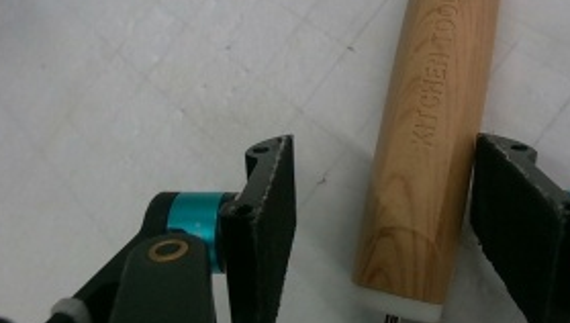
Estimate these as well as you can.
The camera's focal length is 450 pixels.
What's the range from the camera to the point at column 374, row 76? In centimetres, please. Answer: Roughly 12.4 centimetres.
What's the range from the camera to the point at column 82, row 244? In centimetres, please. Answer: I'd say 15.9 centimetres.
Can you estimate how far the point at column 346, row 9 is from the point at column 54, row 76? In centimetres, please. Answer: Around 12.2 centimetres.
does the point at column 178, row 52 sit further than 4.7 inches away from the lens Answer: yes
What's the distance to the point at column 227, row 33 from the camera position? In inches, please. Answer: The point at column 227, row 33 sits about 6.0 inches away.
